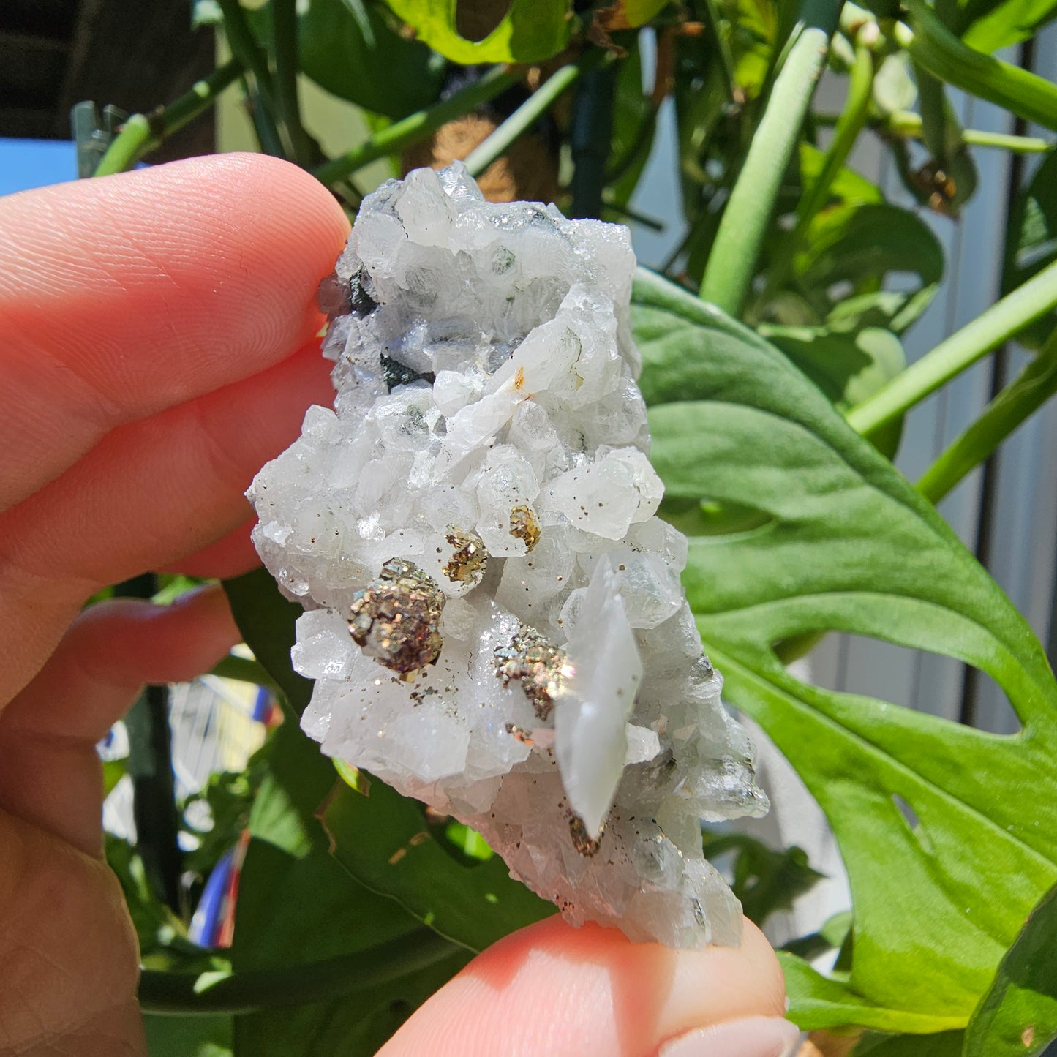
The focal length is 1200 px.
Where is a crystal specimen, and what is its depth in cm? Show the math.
Position in the image: (508, 560)
Endpoints: (396, 185), (629, 935)
Apparent size = sqrt((629 - 396)^2 + (935 - 185)^2) = 785 px
Physical size ≈ 5.2 cm
Depth = focal length * physical size / apparent size = 1200 * 5.2 / 785 = 7.9 cm
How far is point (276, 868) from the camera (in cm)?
11.2
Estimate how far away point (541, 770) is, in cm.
7.9
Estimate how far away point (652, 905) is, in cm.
8.0
